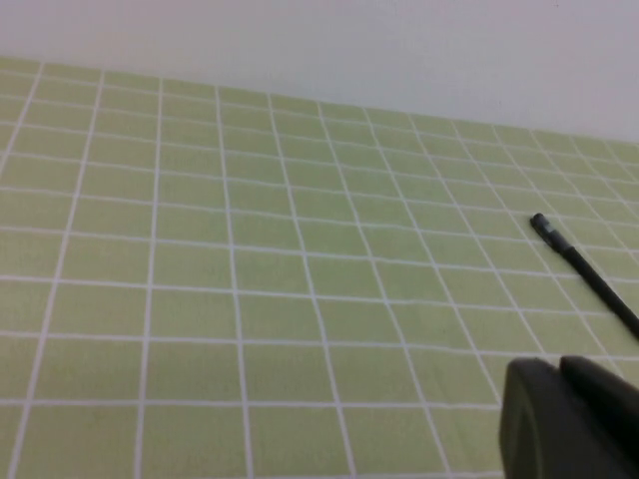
(1) camera to point x=456, y=17 distance pls
I need it in meters.
Solution: 0.693 m
(2) Report the depth value at the pen @ x=585, y=270. I need it in meters.
Solution: 0.536 m
(3) how far away is the pen @ x=585, y=270 from point x=57, y=385
I need it in meters.
Solution: 0.433 m
(4) Where along the depth axis is point x=38, y=127, counting from the camera in meters?
Solution: 0.548 m
(5) Between point x=57, y=385 and point x=452, y=114, which is further from where the shot was taken?
Solution: point x=452, y=114
(6) Need depth of point x=409, y=216 from the camera. I need it in meters.
Solution: 0.565 m
